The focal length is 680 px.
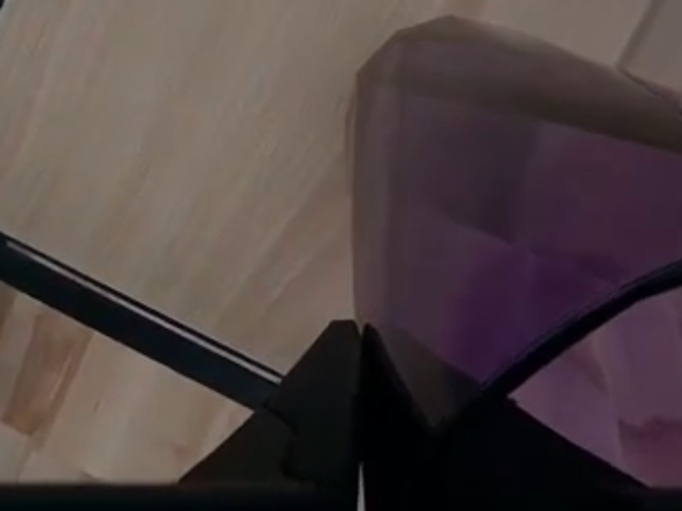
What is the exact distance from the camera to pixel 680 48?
36.1 cm

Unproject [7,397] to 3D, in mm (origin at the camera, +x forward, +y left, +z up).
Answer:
(390, 197, -84)

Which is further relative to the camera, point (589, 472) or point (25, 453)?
point (25, 453)

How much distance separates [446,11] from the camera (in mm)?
219

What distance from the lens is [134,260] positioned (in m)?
0.230

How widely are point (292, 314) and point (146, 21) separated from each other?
0.359 feet

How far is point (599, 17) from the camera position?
0.720 feet

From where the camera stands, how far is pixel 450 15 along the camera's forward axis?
0.220 m

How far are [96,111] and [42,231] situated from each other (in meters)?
0.046

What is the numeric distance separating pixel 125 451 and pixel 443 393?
14.11 inches

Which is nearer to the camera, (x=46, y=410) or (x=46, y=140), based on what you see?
(x=46, y=140)

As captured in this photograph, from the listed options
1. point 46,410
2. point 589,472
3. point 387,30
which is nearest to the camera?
point 589,472

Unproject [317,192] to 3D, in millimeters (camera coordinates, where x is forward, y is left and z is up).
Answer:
(227, 8, 21)

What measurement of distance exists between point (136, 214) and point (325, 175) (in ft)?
0.217

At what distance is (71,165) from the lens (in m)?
0.225

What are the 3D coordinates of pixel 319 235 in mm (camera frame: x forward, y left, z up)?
(229, 8, 7)

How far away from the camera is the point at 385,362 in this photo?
9.1cm

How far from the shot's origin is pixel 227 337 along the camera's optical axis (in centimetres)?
23.4

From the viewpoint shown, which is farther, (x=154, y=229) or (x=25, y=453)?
(x=25, y=453)

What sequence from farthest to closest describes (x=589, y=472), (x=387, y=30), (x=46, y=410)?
(x=46, y=410), (x=387, y=30), (x=589, y=472)

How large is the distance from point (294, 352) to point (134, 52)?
0.115 metres

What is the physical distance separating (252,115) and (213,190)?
1.12 inches

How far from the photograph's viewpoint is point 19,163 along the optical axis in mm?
223
